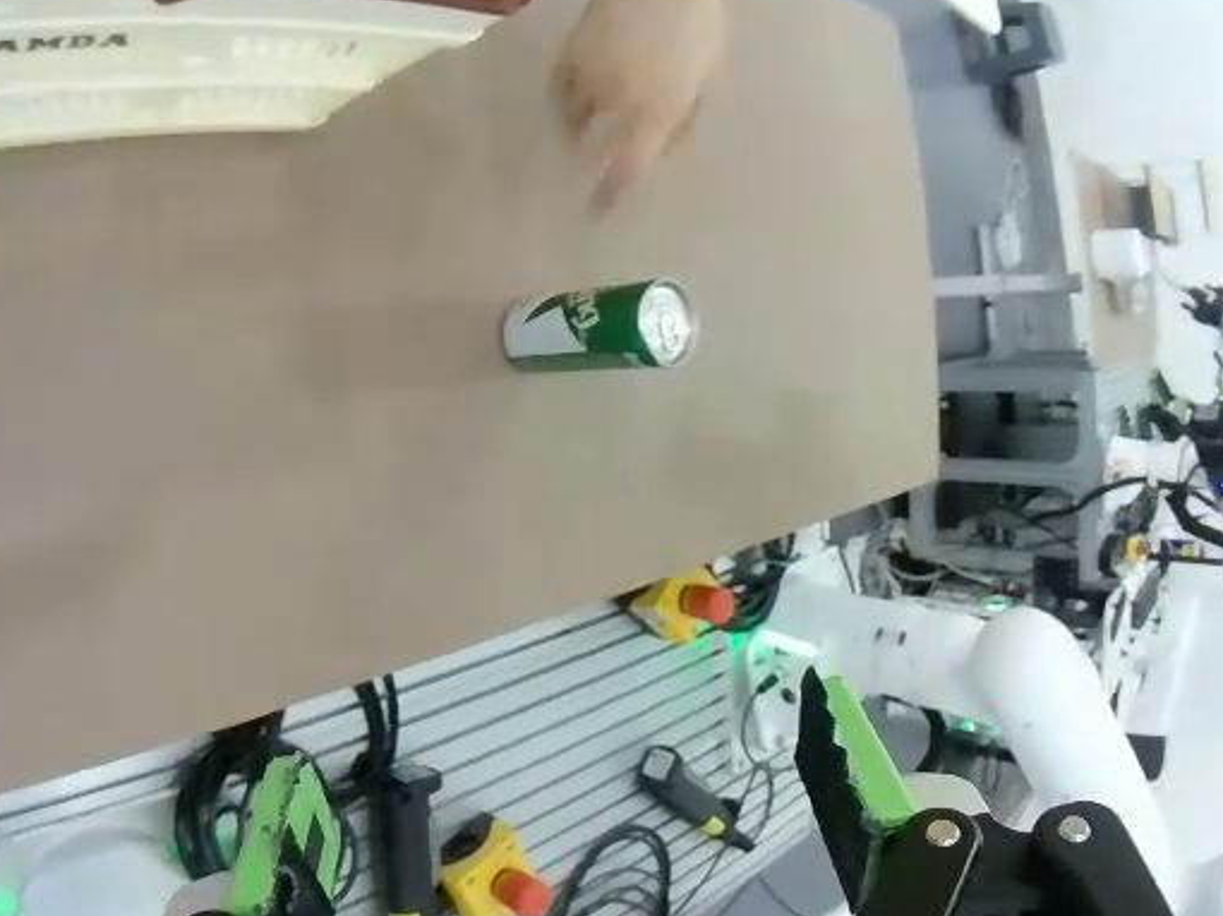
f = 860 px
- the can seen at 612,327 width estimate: 1.9 inches.
